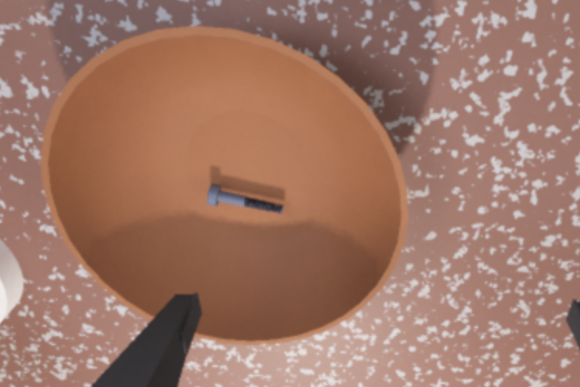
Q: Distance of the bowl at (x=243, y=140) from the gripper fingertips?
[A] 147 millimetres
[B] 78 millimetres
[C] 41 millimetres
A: [A] 147 millimetres
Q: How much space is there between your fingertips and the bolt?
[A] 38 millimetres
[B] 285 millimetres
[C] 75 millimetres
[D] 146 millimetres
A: [D] 146 millimetres
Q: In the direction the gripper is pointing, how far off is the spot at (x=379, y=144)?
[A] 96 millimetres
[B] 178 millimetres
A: [A] 96 millimetres
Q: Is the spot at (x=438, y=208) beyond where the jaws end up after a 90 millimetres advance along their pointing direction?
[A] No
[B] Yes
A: [B] Yes
